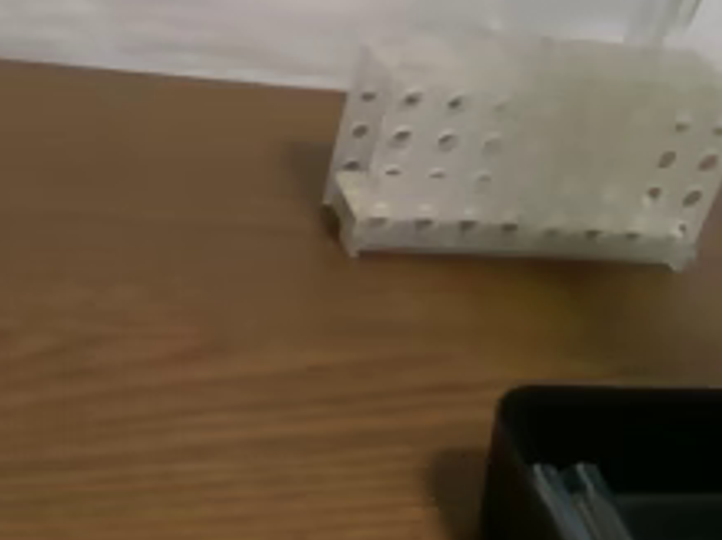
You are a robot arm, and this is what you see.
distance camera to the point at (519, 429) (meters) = 0.36
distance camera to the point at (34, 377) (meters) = 0.38
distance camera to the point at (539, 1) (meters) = 0.68
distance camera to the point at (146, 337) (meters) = 0.42
